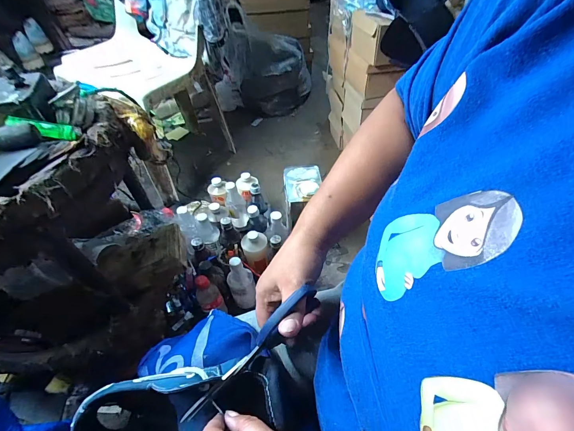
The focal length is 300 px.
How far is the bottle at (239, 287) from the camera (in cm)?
81.8
